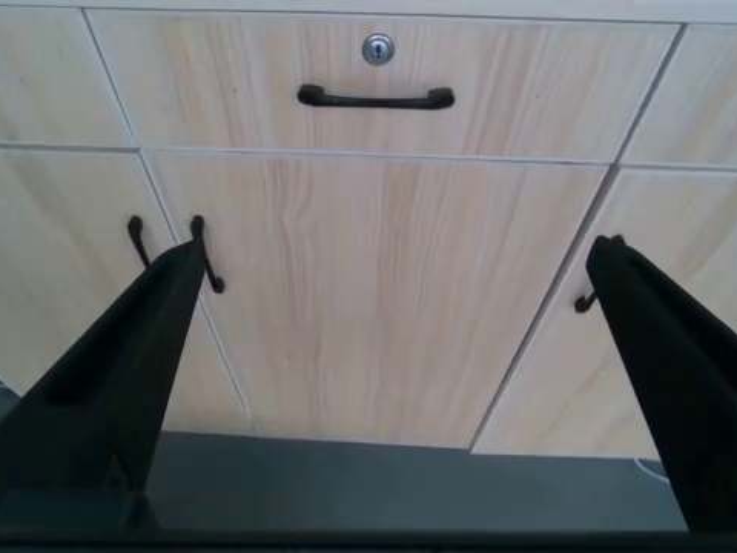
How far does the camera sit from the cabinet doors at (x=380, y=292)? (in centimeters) ~65.2cm.
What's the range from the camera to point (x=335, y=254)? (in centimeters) ~60.4cm.
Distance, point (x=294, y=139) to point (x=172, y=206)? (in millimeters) ~176mm.
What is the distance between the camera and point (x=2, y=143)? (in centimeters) ~49.2cm.
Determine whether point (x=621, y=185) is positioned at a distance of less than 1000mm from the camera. Yes.
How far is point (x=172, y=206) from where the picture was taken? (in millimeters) ~561mm.
